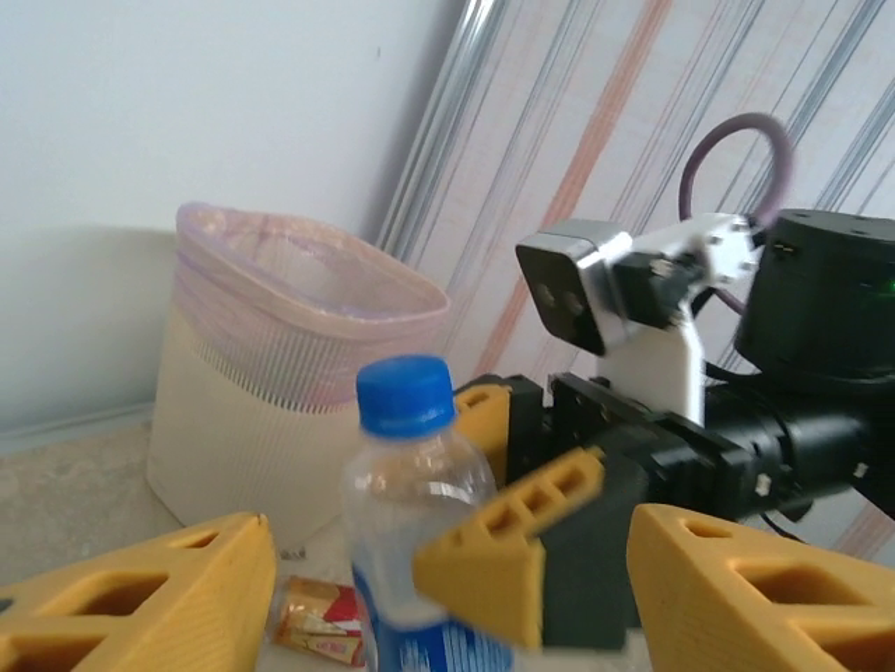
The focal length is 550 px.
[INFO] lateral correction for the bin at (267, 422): left
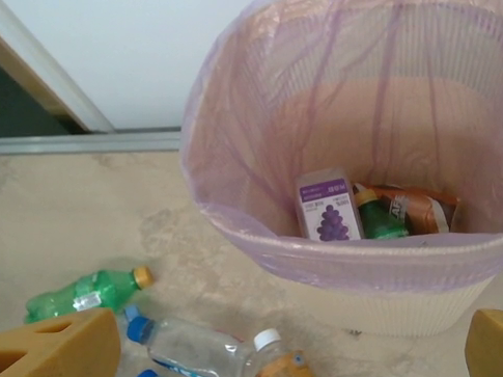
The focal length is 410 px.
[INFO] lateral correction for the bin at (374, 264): right
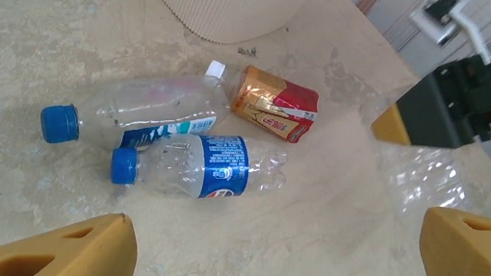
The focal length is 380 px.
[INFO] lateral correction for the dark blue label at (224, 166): left
